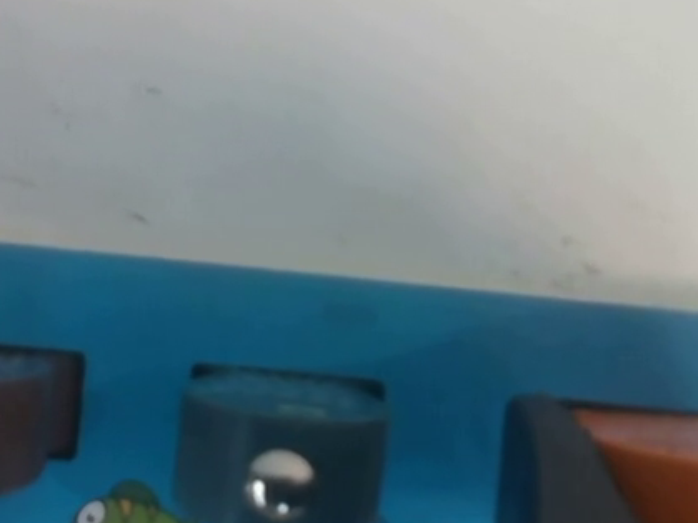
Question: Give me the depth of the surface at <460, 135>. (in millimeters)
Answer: 140 mm

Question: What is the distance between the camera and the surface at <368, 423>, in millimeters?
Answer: 101 mm

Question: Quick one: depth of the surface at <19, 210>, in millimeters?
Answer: 137 mm

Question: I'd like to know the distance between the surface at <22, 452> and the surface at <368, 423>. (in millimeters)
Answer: 38 mm

